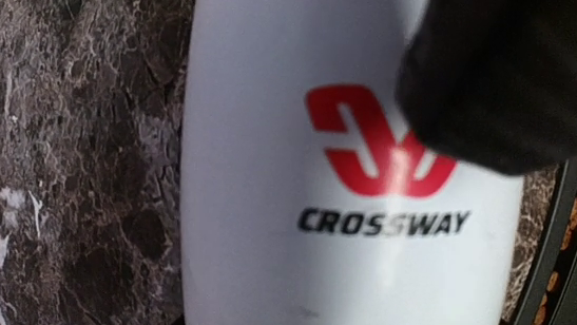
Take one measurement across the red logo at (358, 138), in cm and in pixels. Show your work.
Physical size ≈ 2.2 cm
Endpoints: (307, 95), (428, 197)
Size in the image = √((428 - 307)² + (197 - 95)²) = 158 px
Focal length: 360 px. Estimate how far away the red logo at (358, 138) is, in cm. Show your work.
Distance = focal length × physical size / size in the image = 360 × 2.2 / 158 = 5.0 cm
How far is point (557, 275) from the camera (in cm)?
10.7
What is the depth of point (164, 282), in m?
0.104
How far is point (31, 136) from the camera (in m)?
0.104
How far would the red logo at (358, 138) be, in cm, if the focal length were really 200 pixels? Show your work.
Distance = focal length × physical size / size in the image = 200 × 2.2 / 158 = 2.8 cm
